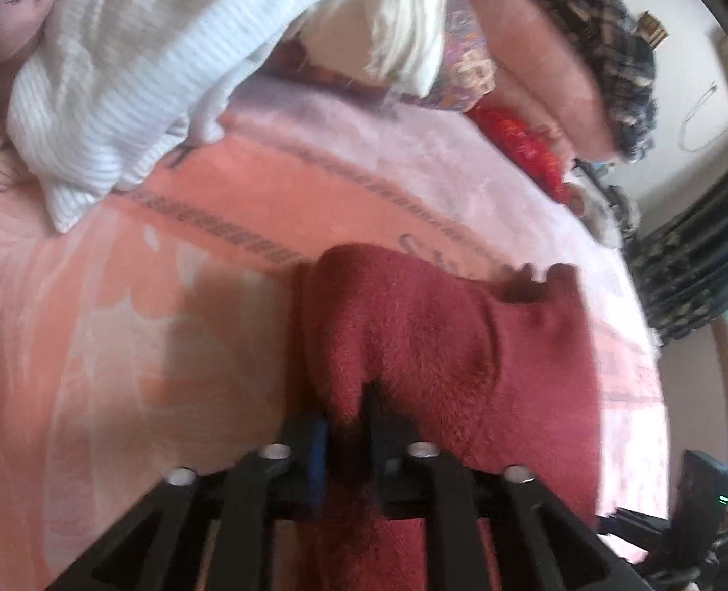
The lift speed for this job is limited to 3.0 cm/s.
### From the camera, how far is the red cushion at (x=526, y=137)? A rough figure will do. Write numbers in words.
fifty-one centimetres

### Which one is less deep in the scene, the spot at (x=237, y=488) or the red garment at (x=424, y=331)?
the spot at (x=237, y=488)

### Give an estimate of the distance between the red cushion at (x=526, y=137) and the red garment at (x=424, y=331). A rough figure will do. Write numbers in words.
fifty-nine centimetres

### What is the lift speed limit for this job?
3.0 cm/s

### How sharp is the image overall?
Soft and somewhat blurry

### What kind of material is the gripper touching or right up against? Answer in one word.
Fabric

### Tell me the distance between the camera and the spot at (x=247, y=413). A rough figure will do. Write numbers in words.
fourteen centimetres

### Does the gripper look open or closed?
Nearly closed

